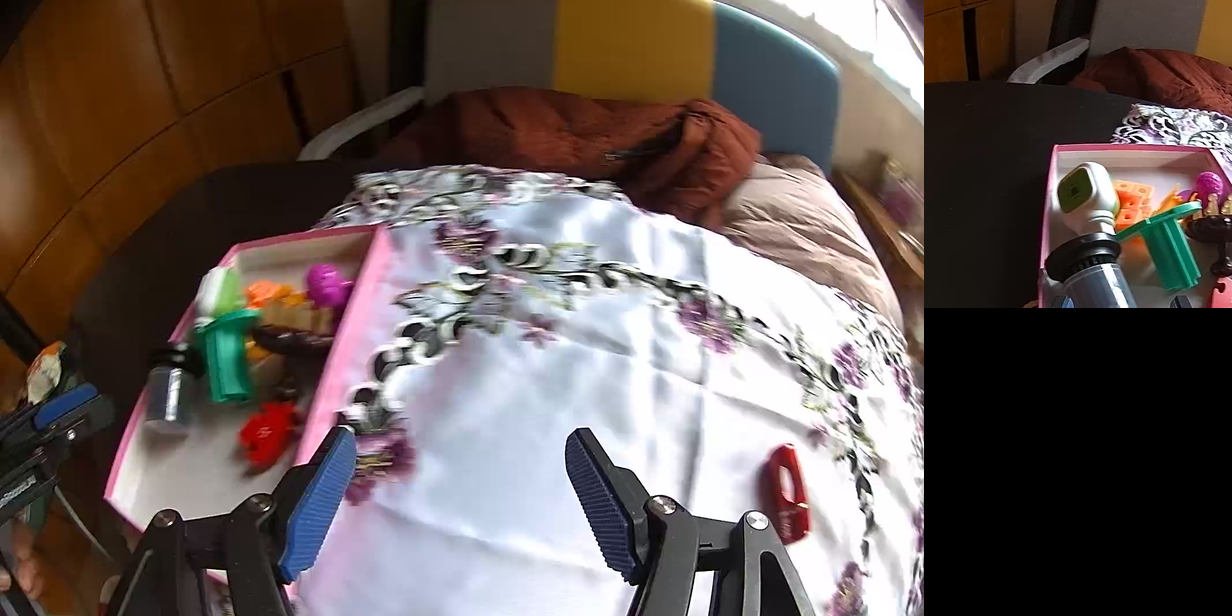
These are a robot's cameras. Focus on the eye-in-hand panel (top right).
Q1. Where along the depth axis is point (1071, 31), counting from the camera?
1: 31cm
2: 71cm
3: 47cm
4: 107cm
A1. 4

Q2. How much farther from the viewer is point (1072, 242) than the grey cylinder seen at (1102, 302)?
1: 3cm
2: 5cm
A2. 1

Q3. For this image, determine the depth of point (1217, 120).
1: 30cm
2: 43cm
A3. 2

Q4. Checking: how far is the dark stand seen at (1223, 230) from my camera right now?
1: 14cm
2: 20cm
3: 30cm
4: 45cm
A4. 2

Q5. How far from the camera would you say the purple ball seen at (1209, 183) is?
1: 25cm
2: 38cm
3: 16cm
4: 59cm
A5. 1

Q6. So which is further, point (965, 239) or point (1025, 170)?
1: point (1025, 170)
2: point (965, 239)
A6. 1

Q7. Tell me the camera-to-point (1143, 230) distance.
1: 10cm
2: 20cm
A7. 2

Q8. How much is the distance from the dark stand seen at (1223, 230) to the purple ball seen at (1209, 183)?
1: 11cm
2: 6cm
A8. 2

